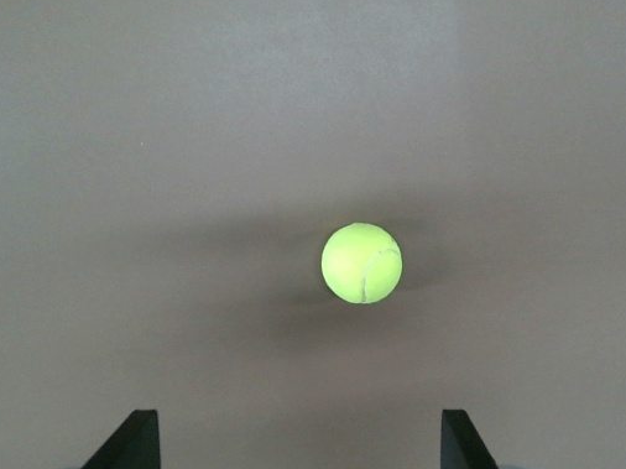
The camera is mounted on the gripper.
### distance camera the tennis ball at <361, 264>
Depth: 14.5 inches.

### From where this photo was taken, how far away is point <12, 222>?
Somewhere near 16.4 inches.

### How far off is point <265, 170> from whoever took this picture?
16.1 inches or so.

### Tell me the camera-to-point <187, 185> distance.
Estimated at 16.2 inches.

